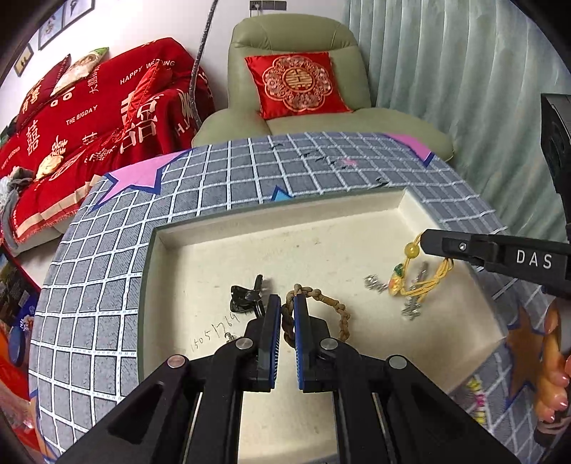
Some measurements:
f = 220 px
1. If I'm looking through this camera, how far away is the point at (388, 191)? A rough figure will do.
0.24 metres
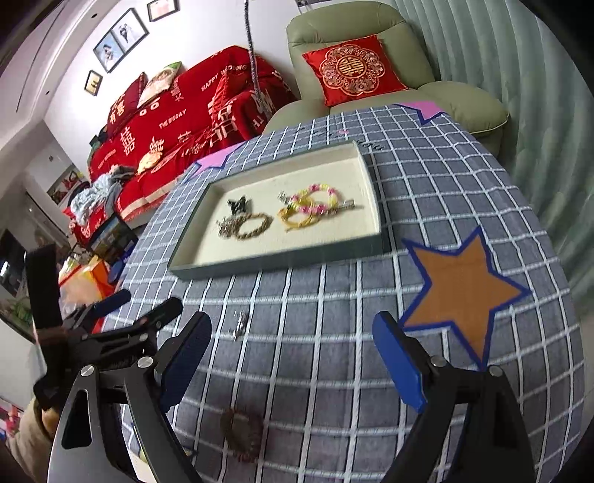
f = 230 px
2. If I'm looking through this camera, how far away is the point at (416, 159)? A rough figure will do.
0.30 metres
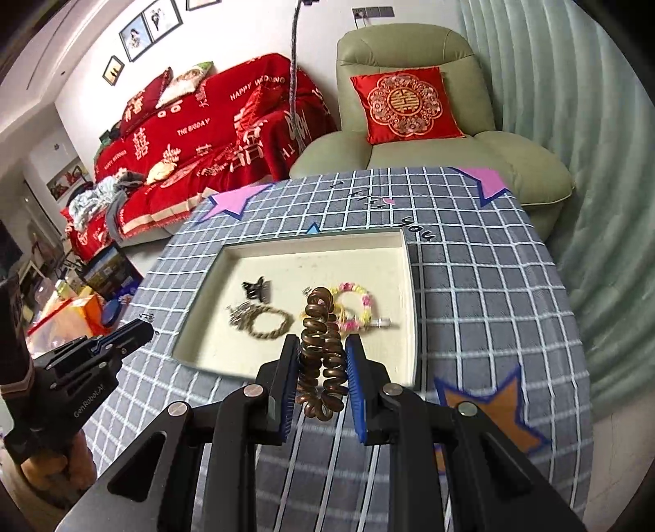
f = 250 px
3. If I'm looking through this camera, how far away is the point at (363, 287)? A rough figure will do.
0.32 metres
